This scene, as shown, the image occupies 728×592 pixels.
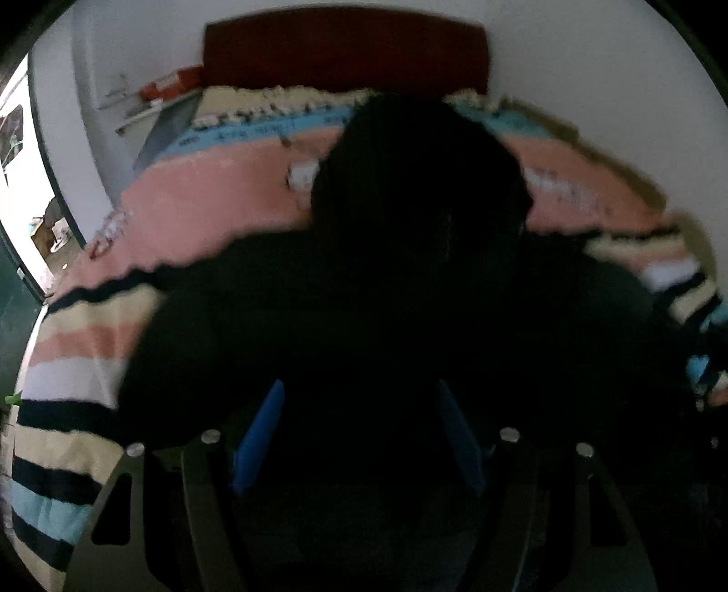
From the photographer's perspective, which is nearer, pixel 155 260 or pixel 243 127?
pixel 155 260

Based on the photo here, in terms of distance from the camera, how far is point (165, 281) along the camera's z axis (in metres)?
0.235

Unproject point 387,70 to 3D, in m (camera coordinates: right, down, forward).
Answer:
(0.126, -1.133, 0.986)

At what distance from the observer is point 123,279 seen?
0.242m

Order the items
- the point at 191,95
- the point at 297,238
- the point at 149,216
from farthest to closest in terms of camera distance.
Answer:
the point at 191,95
the point at 149,216
the point at 297,238

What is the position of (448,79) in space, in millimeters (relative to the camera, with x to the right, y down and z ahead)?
(458, -1181, 1048)

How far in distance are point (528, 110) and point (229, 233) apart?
1.387m

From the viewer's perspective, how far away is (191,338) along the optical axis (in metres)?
0.153

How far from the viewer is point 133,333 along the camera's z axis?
0.649 ft

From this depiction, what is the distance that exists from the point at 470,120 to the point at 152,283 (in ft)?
1.507

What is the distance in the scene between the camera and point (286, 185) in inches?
15.75

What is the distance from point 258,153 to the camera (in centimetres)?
52.2

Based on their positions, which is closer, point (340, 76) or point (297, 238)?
point (297, 238)

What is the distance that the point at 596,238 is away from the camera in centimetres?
35.5

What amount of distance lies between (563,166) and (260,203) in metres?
0.834

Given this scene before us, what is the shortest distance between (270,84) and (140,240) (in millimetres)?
1123

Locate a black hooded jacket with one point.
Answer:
(373, 328)

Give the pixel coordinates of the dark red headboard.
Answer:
(346,50)

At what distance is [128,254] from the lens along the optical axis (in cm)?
27.7
